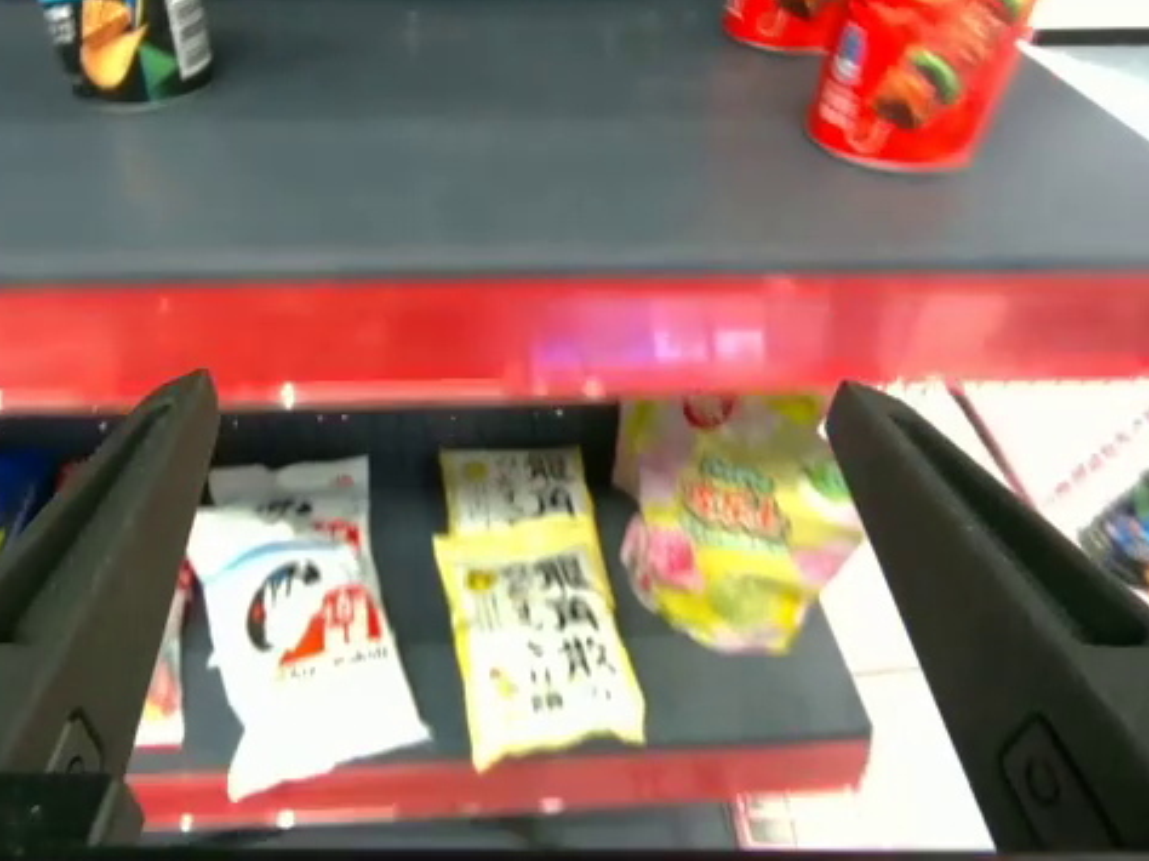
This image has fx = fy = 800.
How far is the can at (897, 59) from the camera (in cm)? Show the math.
Real span ≈ 6.5 cm
Endpoints: (838, 41), (1002, 92)
Span in pixels = √((1002 − 838)² + (92 − 41)²) = 172 px
Depth = focal length × real span ÷ span in pixels = 800 × 6.5 ÷ 172 = 30.2 cm
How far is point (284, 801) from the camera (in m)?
0.534
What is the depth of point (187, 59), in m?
0.351
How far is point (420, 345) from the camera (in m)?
0.265
